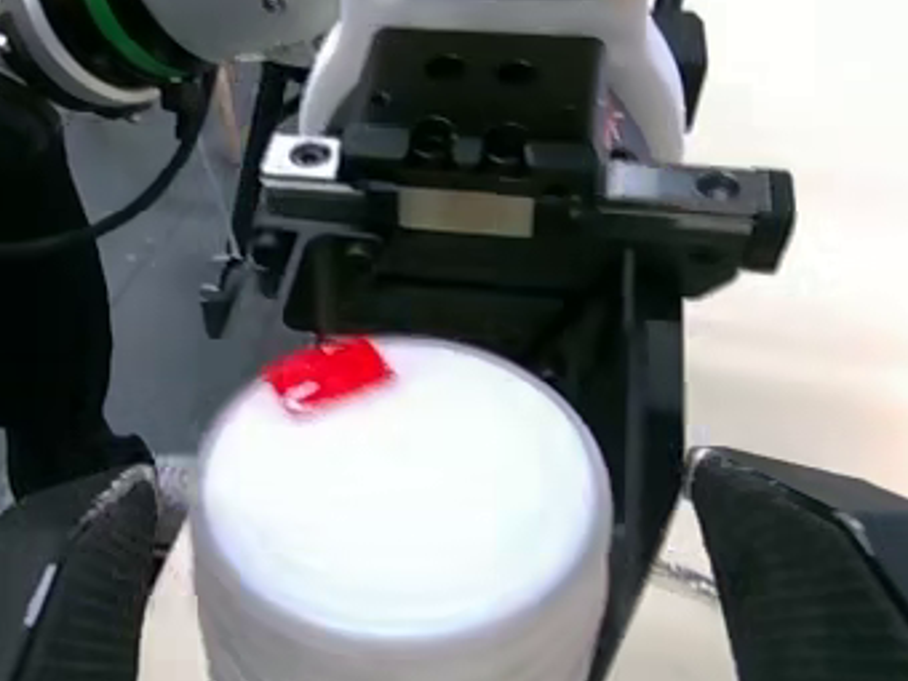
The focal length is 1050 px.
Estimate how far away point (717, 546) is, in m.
0.10
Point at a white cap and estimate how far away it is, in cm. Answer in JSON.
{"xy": [407, 543], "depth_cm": 8.3}
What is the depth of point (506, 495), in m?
0.09
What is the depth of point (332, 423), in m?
0.09
